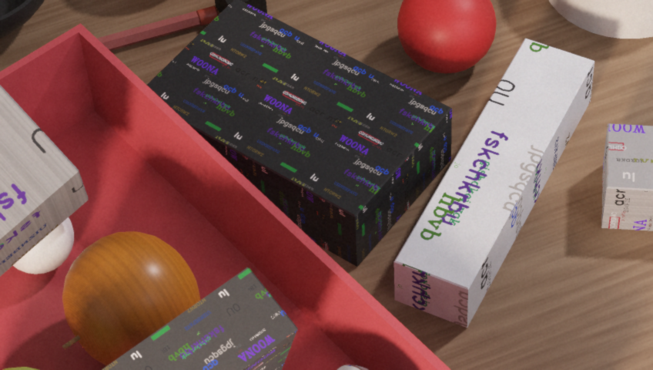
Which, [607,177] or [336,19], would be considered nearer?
[607,177]

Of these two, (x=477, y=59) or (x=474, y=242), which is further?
(x=477, y=59)

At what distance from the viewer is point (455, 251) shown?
1059 millimetres

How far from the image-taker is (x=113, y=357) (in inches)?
40.11

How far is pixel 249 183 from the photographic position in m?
1.049

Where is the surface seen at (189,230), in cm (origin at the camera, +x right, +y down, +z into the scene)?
(-8.1, 2.7, 112.1)

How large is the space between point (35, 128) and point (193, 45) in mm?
166

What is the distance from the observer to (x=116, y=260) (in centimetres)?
101.2

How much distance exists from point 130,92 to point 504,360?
269 millimetres

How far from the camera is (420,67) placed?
1.198 m

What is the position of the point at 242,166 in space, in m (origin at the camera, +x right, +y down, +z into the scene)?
(-0.049, -0.011, 1.105)

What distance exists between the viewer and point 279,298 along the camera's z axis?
3.567ft

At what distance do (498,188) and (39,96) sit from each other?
28.2cm

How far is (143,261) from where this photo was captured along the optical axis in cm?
101.3

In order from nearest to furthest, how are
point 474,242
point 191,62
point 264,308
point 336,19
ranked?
point 264,308, point 474,242, point 191,62, point 336,19

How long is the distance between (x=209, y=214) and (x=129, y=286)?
0.403 ft

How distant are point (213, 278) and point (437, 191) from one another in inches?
5.48

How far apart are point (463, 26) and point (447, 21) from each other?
0.011m

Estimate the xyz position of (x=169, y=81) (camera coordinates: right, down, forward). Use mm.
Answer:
(-94, -62, 1134)

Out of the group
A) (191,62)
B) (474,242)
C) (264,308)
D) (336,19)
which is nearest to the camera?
(264,308)

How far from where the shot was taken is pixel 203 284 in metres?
1.096

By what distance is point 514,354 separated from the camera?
1.060 metres
